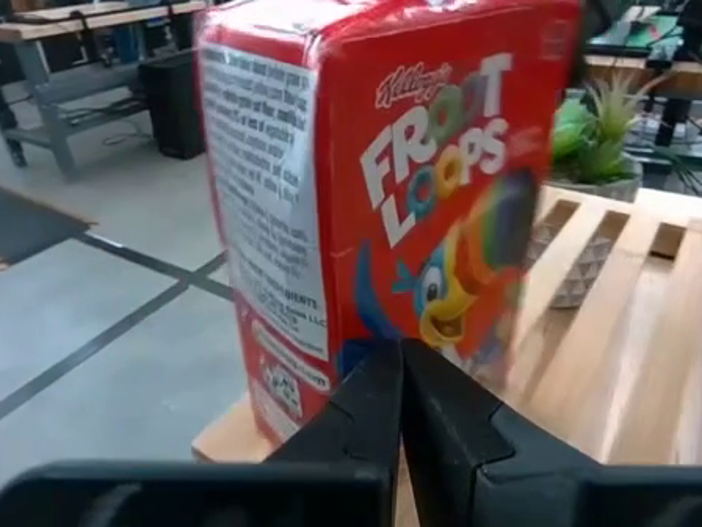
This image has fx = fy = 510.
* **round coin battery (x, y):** Not visible
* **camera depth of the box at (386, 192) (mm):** 102
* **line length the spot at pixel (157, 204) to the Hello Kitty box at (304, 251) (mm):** Not in this picture
